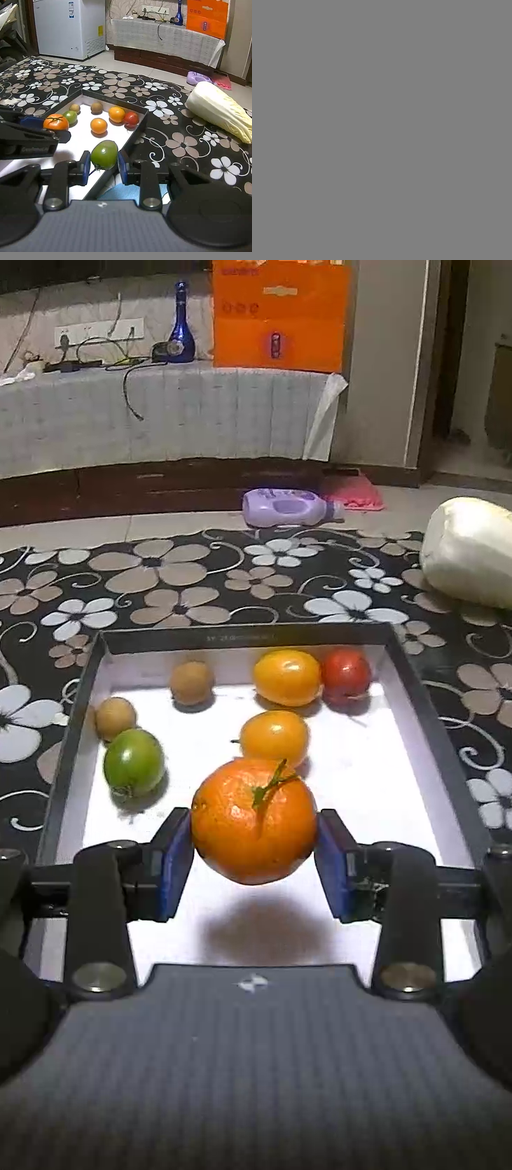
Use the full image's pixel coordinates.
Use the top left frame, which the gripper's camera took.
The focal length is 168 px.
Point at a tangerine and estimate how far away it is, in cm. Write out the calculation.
Location: (56, 122)
Edge pixels: (43, 122), (68, 122)
Size in the image = 68 - 43 = 25 px
Actual size: about 3.7 cm
Distance from the camera = focal length * actual size / size in the image = 168 * 3.7 / 25 = 24.9 cm
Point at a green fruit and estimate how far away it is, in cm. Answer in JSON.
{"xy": [104, 155], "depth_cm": 13.6}
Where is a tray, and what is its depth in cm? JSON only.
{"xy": [136, 130], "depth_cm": 28.7}
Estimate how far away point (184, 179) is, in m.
0.07
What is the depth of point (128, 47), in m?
1.77
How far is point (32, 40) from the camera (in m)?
2.08
